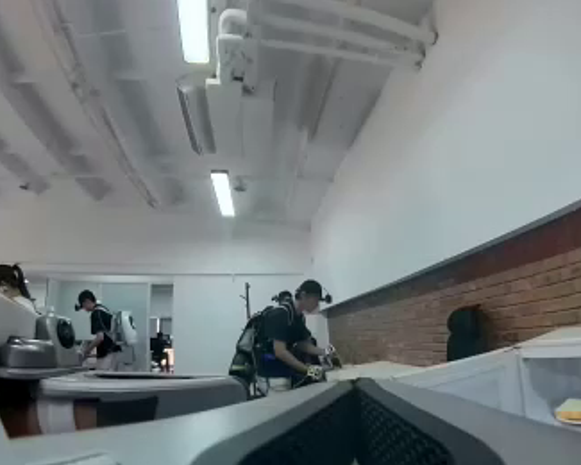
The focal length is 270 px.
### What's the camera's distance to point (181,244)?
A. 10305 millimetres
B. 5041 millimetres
B. 5041 millimetres

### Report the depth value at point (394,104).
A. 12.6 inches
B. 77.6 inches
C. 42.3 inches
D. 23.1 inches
B. 77.6 inches

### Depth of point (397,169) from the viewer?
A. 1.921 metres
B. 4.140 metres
A. 1.921 metres

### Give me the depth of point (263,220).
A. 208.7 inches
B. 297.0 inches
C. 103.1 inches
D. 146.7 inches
A. 208.7 inches

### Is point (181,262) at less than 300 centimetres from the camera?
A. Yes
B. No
B. No

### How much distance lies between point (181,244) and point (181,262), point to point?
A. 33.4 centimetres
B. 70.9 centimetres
A. 33.4 centimetres

